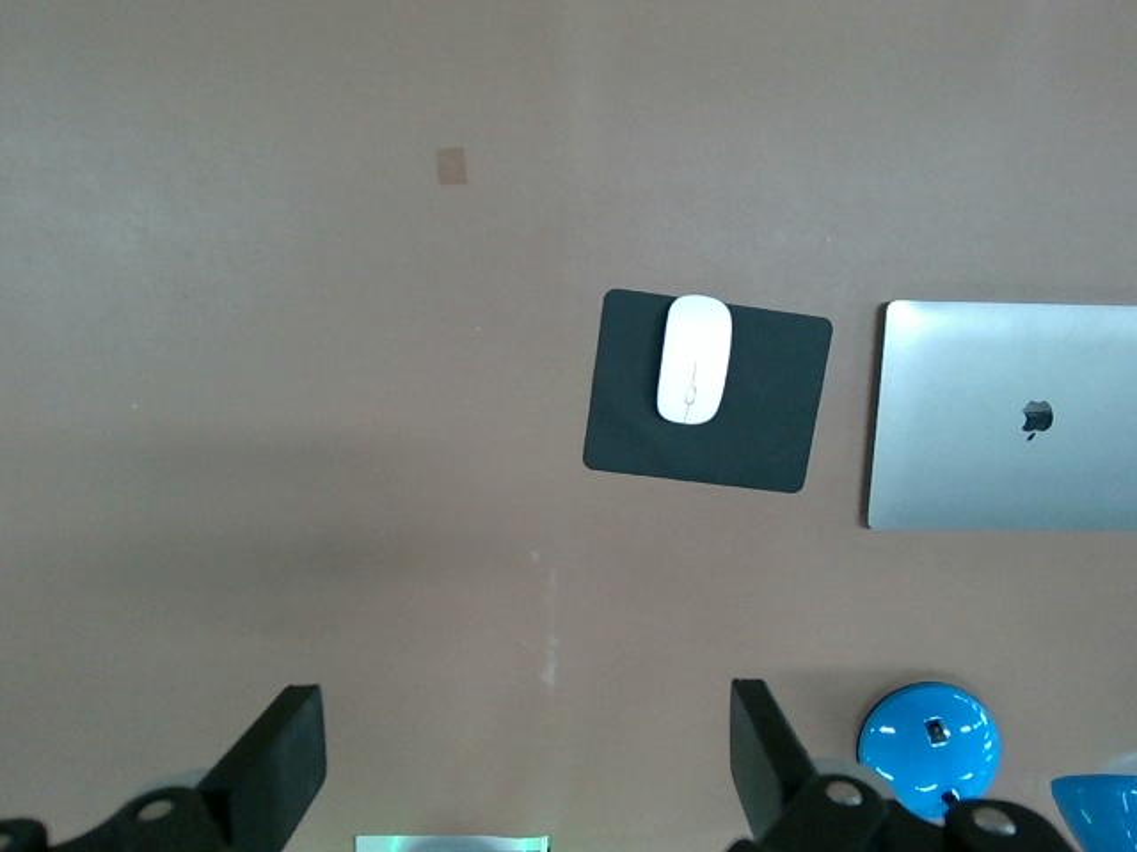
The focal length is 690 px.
* **the mouse at x=697, y=336 depth (from camera):** 59.7 centimetres
* **the mouse at x=697, y=336 length estimate:** 11.4 centimetres
* **the mouse at x=697, y=336 width across:** 5.8 centimetres
